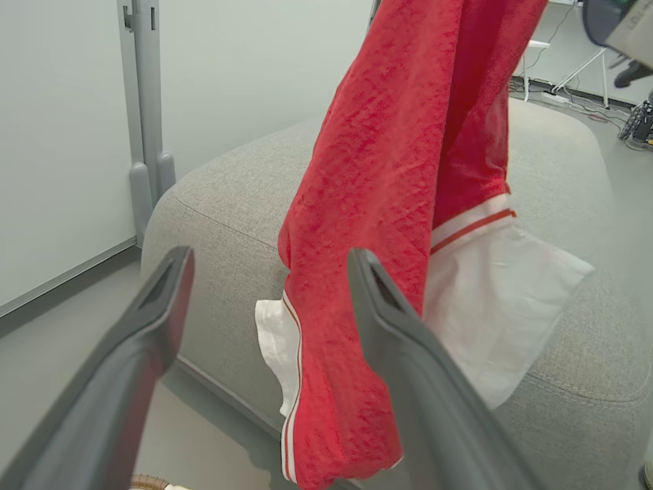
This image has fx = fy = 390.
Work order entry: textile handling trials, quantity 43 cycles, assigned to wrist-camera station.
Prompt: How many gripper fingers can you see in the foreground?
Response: There are two gripper fingers in the foreground.

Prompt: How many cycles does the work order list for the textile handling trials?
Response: 43 cycles

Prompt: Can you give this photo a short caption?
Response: Red and white fabric hanging by a grey upholstered piece

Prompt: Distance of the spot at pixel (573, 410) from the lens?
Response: 32.6 cm

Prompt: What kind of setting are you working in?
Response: It looks like an indoor room with a smooth grey floor and pale partition panels.

